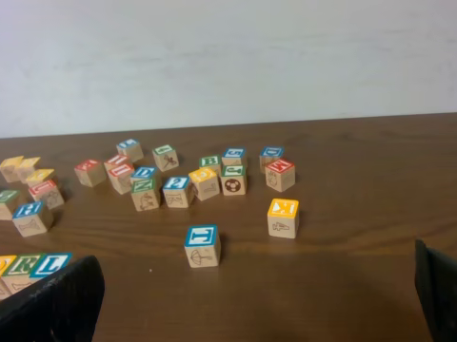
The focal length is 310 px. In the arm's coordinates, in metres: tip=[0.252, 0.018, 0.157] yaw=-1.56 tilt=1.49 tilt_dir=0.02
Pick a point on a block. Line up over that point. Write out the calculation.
Block: pixel (202, 243)
Where the gripper would land: below the image
Gap right in the image ≈ -0.064 m
Gap up in the image ≈ 0.164 m
Image right, in the arm's axes = (cos(yaw), sin(yaw)) = (cos(-1.56), sin(-1.56)) = (0.011, -1.000)
Image up, in the arm's axes = (-sin(yaw), cos(yaw)) = (1.000, 0.011)
Move = gap right · image right + gap up · image up = -0.064 · (0.011, -1.000) + 0.164 · (1.000, 0.011) = (0.163, 0.066) m
Target = tip + move = (0.252, 0.018) + (0.163, 0.066) = (0.415, 0.084) m
Distance to move = √(0.163² + 0.066²) = 0.176 m
Lined up already (within 0.02 m)? 0.176 ≥ 0.02, so no
